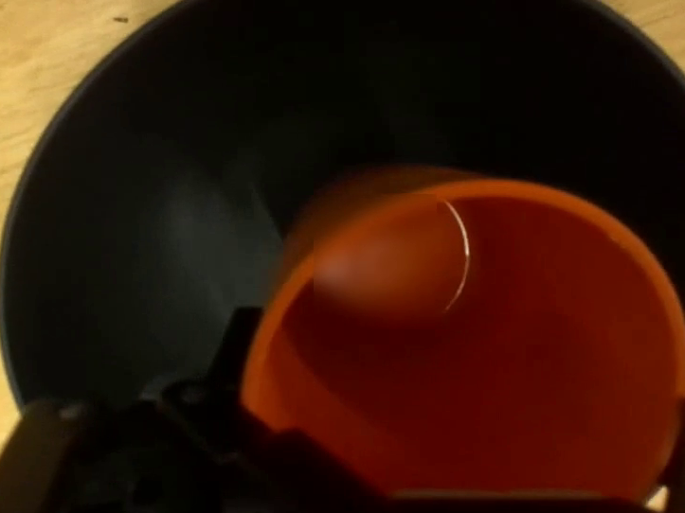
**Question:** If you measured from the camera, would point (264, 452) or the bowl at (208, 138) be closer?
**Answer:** Point (264, 452)

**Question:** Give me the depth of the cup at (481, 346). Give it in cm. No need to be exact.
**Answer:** ~20 cm

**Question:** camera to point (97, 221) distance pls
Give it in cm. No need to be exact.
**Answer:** ~19 cm

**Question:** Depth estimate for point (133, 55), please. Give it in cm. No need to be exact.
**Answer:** ~14 cm

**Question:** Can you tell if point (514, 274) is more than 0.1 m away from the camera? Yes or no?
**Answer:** Yes

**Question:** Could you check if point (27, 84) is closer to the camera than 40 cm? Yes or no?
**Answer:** Yes

